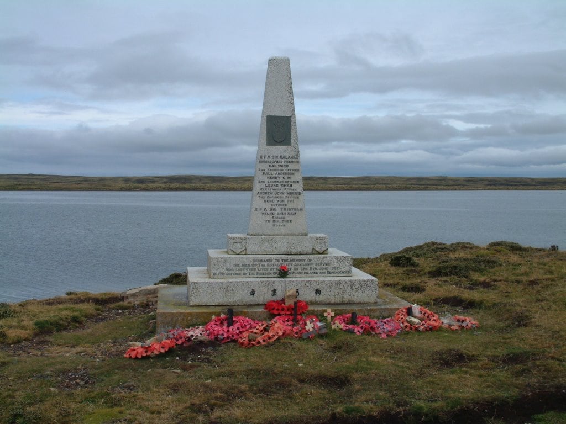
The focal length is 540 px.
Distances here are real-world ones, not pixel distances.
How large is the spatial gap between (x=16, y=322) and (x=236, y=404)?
19.5 ft

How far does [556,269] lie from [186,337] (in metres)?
9.61

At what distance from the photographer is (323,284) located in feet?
31.1

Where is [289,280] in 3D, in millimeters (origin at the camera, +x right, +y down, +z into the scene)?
(121, 1192, 9430)

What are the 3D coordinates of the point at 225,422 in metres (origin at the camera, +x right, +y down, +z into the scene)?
(-0.55, 2.02, 5.17)

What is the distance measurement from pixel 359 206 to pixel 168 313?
69.6 meters

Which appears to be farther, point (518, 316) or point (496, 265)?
point (496, 265)

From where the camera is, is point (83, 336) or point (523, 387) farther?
point (83, 336)

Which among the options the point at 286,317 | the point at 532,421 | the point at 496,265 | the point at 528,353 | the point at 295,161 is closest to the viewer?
the point at 532,421

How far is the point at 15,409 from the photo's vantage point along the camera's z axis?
18.0 ft

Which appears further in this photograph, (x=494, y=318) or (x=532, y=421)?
(x=494, y=318)

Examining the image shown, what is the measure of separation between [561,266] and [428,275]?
3276 millimetres

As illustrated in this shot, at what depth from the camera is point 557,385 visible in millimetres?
5852

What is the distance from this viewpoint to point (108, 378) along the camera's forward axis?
650 cm

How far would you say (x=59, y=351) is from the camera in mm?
8133

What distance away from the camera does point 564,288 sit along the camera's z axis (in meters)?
10.8

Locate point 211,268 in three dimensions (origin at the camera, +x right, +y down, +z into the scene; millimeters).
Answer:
(-1260, 997, 9508)

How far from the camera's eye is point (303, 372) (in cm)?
656

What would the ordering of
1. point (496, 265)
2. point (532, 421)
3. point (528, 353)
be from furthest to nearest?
point (496, 265)
point (528, 353)
point (532, 421)

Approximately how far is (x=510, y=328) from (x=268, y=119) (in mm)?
5507

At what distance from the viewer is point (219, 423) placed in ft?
16.9

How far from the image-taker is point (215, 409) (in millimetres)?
5477

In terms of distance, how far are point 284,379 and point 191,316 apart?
2.85 meters
